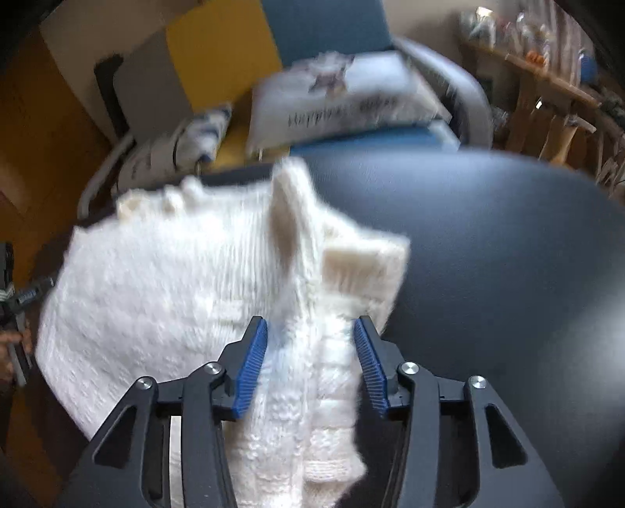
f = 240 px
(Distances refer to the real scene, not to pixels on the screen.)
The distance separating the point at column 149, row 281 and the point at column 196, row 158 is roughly 54.9 cm.
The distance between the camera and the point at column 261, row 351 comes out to 10.4 cm.
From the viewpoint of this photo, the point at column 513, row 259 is 13.1 cm away.
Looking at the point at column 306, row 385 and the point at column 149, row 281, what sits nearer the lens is the point at column 306, row 385.
